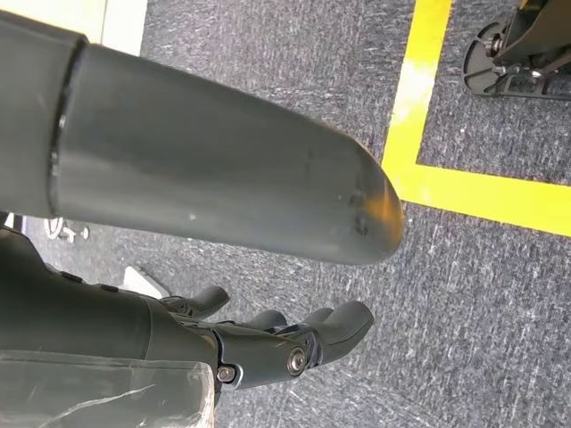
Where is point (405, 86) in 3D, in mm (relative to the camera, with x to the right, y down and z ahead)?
(182, -194, 596)

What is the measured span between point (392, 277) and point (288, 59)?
46.3 cm

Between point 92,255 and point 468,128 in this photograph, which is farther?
point 92,255

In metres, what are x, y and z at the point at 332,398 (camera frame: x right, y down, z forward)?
(0.082, 0.325, 0.674)

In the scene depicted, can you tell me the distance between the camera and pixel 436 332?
55.6 centimetres

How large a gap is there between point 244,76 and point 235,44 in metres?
0.088

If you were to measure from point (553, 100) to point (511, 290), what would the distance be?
233 mm

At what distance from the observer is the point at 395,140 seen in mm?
604

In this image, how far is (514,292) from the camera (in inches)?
19.37

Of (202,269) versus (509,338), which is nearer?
(509,338)

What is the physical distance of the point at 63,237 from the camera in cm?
163.6

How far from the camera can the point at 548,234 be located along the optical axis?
18.49 inches

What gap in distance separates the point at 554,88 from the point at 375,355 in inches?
17.35

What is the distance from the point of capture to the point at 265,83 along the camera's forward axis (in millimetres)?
806

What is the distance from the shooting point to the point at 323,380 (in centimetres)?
68.7

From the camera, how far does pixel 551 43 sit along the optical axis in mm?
371

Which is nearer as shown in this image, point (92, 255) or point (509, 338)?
point (509, 338)

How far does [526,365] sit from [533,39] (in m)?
0.373

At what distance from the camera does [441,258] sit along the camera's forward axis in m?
0.555

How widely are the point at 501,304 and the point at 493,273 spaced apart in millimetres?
40

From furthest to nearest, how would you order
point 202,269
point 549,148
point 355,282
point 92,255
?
point 92,255, point 202,269, point 355,282, point 549,148

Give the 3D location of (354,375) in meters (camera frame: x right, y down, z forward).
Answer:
(0.115, 0.272, 0.645)

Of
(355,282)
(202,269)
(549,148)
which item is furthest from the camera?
(202,269)
